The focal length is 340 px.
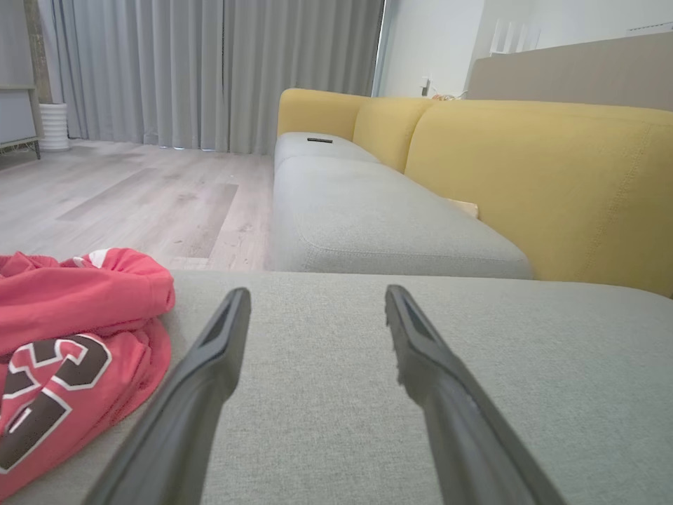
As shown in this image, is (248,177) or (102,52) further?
(102,52)

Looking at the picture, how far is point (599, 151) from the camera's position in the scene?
735mm

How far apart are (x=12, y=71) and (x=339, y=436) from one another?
3730mm

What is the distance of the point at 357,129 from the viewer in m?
2.73

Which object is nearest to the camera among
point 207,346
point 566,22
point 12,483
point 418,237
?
point 207,346

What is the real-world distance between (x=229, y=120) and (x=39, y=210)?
7.774ft

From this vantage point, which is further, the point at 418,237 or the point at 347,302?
the point at 418,237

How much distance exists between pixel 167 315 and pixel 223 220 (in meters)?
1.45

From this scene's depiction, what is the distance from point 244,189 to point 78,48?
2441mm

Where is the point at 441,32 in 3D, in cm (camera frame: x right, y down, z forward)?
(64.4, -135.7, 217.5)

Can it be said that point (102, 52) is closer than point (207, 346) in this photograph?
No

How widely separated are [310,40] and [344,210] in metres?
3.23

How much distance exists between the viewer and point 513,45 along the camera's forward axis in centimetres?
175.3

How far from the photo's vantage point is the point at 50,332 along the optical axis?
0.682 feet

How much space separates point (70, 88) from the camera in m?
3.14

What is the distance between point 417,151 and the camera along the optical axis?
1.64 m

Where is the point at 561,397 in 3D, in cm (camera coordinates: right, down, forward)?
(20.4, 13.1, 31.1)

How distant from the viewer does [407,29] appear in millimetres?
2761

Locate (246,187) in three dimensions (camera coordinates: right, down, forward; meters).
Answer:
(-0.627, -0.451, 2.369)

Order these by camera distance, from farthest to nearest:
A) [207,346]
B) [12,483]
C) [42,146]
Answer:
1. [42,146]
2. [12,483]
3. [207,346]

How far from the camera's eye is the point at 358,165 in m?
1.44

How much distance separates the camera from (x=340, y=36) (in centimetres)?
342.8

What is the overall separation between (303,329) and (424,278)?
247 millimetres
